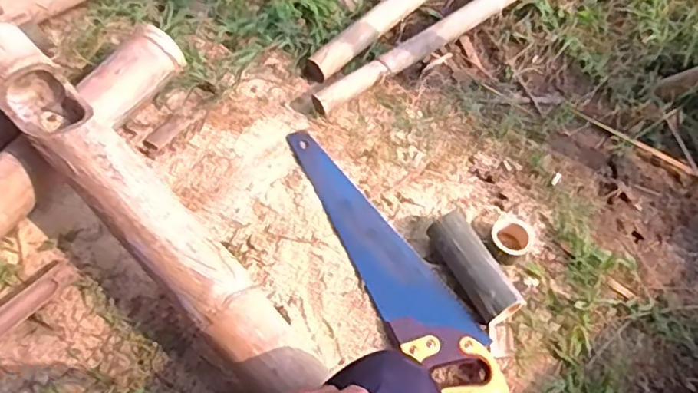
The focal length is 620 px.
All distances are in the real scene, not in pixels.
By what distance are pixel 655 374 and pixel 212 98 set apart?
79.6 cm

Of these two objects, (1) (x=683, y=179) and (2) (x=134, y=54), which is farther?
(1) (x=683, y=179)

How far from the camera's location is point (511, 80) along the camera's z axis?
114.1cm

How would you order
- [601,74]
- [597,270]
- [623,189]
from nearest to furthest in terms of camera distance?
1. [597,270]
2. [623,189]
3. [601,74]

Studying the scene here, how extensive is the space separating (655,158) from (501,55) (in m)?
0.330

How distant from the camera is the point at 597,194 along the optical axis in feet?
3.360

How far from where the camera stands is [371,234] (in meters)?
0.942

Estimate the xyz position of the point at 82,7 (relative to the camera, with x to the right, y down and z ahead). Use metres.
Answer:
(-0.468, -0.332, 1.082)

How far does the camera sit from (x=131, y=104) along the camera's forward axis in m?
0.935

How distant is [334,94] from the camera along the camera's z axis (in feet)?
3.368

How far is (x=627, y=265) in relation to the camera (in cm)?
94.2

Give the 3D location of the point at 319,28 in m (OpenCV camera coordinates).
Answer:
(-0.054, -0.310, 1.134)

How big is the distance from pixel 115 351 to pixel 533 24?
92.6 centimetres

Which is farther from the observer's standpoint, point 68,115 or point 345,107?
point 345,107

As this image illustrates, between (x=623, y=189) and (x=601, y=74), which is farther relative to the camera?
(x=601, y=74)

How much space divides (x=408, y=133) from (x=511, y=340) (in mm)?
386

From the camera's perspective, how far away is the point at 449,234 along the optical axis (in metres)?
0.889

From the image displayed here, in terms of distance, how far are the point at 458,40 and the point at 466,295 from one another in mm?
523

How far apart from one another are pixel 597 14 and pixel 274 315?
0.860 m

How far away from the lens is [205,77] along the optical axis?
104.9 cm

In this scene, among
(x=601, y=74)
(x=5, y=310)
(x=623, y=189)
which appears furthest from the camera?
(x=601, y=74)

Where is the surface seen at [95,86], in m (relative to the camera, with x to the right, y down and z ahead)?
(-0.379, -0.164, 0.919)

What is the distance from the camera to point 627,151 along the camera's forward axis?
1072 millimetres
